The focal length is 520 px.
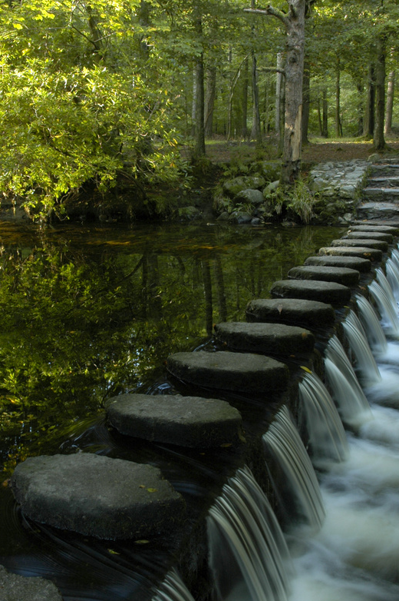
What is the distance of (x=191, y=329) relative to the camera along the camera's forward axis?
4.87 m

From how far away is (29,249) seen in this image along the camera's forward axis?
9.78m

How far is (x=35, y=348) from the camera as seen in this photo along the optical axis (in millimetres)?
4366

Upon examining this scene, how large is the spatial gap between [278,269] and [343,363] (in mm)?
3319

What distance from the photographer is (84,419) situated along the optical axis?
119 inches

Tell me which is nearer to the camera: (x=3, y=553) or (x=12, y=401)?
(x=3, y=553)

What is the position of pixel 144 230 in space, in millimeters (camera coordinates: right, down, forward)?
(-1298, -1658, 12303)

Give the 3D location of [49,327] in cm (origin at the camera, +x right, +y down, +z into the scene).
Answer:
(-143, 25, 493)

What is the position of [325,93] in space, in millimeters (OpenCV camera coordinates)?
(7370, -12116, 30891)

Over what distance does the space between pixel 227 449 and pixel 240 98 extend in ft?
95.5

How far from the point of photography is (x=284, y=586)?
8.32 ft

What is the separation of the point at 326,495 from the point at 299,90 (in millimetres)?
11140

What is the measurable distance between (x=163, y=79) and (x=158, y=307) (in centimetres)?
939

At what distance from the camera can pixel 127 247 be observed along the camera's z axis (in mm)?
9822

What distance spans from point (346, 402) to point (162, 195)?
10972 mm

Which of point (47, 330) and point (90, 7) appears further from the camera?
point (90, 7)

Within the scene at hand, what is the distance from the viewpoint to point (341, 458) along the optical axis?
368cm

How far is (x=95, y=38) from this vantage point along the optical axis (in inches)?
513

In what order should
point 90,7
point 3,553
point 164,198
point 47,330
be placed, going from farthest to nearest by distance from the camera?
1. point 164,198
2. point 90,7
3. point 47,330
4. point 3,553

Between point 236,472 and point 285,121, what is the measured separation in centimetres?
1192

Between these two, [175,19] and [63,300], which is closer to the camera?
[63,300]

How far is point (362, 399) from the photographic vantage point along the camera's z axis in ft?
14.4

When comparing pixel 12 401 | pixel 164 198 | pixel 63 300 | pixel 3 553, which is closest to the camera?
pixel 3 553
